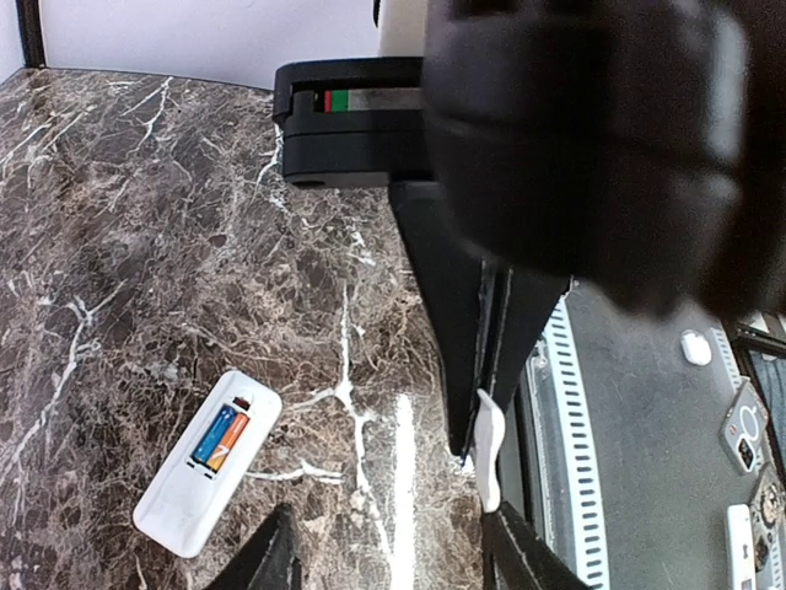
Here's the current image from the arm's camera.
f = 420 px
To come in line with the gripper, should the orange battery at pixel <216, 460> be moved right or left in this photo? right
to avoid bumping into the blue battery at pixel <225, 418>, should the gripper go left or right? right
Looking through the camera, how would the white remote control at pixel <189, 492> have to move, left/right, up/down and forward/back, to end up at the blue battery at pixel <225, 418>? 0.6 in to the right; 1.6 in up; 1.4 in forward
Would a 7 in advance along the gripper axis leave the fingertips short of the level of the orange battery at pixel <216, 460>? (yes/no) no
